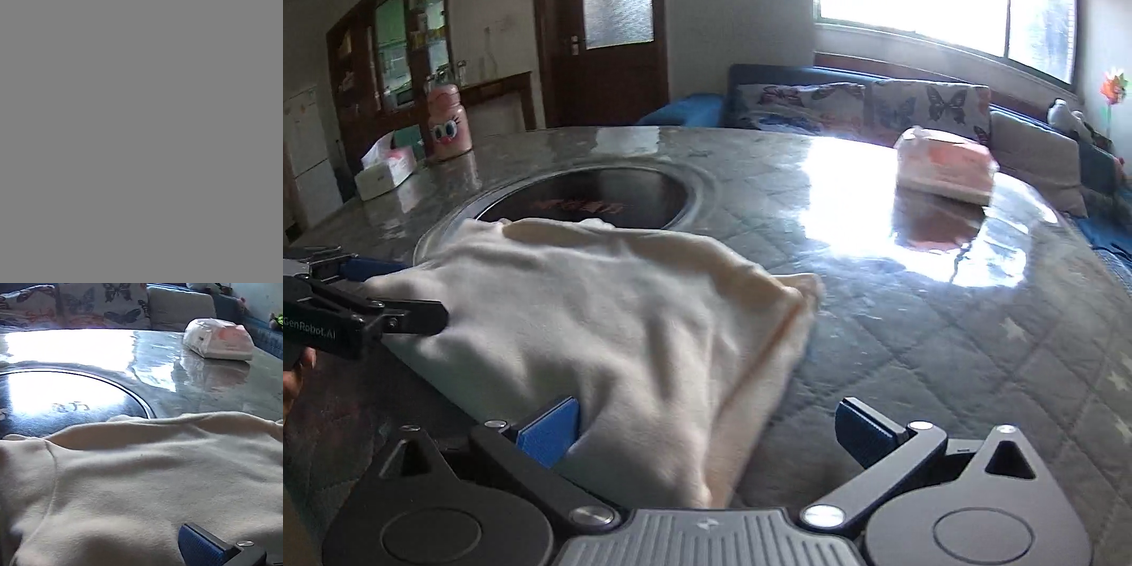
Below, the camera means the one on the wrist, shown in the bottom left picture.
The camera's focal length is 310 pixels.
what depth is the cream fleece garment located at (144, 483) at 19 cm from the camera.
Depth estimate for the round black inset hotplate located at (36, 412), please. I'd estimate 30 cm.
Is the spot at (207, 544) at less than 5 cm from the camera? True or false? false
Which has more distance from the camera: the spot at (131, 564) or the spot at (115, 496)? That's the spot at (115, 496).
